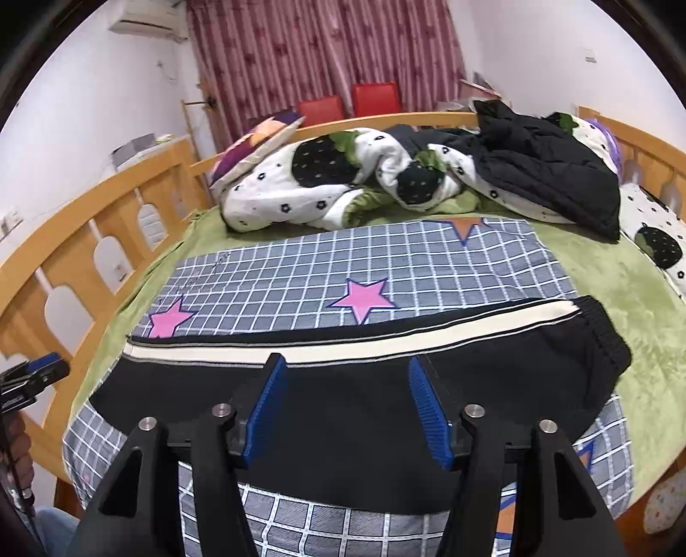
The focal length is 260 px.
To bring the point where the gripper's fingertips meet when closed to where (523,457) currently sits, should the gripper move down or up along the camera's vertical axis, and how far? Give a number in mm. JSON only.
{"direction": "down", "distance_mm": 17}

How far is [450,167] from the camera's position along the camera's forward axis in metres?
0.654

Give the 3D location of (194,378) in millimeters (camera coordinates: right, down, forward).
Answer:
(-257, 144, 374)

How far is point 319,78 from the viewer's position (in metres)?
1.685

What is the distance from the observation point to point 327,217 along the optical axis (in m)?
0.661

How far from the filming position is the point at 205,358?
41.3 cm

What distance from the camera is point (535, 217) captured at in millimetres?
587

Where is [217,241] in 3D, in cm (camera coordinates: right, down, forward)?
(-45.6, -17.8, 83.0)

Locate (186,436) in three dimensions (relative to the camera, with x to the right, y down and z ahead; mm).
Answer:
(-52, 47, 65)

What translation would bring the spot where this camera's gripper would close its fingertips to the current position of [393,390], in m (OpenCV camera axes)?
(0.056, 0.086, 0.184)

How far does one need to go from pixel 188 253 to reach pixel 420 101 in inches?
87.80

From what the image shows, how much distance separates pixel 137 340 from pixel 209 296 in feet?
0.723

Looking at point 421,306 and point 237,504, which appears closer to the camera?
point 237,504

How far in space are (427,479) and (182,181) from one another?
131.2 centimetres

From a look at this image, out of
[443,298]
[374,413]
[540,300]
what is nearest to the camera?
[374,413]

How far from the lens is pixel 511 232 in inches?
20.63

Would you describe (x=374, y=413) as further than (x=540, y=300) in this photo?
No

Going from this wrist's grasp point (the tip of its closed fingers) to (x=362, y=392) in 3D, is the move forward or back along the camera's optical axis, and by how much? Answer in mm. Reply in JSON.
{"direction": "forward", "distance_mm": 190}

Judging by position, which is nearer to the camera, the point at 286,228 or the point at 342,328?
the point at 342,328

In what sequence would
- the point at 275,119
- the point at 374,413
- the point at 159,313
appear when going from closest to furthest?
the point at 374,413 < the point at 159,313 < the point at 275,119

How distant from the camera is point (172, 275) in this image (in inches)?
26.85

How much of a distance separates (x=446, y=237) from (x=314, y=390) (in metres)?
0.434

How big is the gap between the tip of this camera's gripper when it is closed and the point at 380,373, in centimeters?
22.5

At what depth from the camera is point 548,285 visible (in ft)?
1.322

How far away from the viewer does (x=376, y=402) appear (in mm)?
306

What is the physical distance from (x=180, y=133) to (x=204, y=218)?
126.5 centimetres

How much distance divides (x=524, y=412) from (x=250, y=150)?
34.24 inches
